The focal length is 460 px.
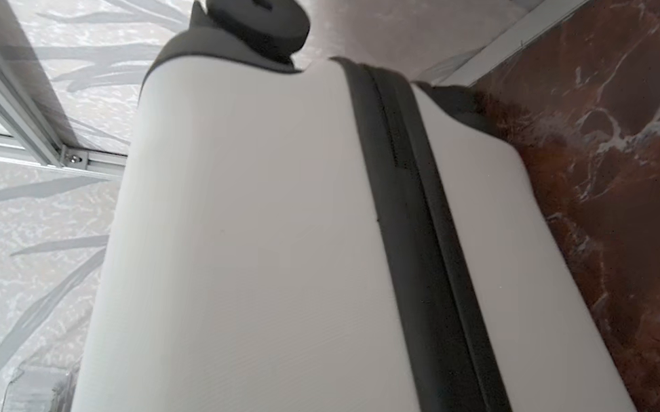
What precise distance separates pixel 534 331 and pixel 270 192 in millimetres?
111

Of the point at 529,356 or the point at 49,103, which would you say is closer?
the point at 529,356

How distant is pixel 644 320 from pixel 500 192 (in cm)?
8.2

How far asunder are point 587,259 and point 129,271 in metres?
0.207

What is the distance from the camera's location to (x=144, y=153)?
0.167 meters

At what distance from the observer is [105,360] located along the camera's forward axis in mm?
125

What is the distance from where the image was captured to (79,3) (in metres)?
0.397

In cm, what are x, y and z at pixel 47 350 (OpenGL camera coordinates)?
(-42.4, -20.7, -73.1)

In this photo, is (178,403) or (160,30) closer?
(178,403)

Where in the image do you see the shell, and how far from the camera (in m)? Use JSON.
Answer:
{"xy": [264, 271], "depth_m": 0.143}

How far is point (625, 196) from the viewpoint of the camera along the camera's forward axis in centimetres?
20.6

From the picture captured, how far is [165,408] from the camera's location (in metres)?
0.114

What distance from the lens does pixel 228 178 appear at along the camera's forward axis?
15.8cm

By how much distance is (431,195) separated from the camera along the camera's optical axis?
18.5 cm

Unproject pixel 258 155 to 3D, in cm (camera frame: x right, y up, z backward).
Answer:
(-2.5, 1.6, -16.9)

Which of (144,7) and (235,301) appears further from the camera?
(144,7)

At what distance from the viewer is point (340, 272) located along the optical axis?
15.2cm
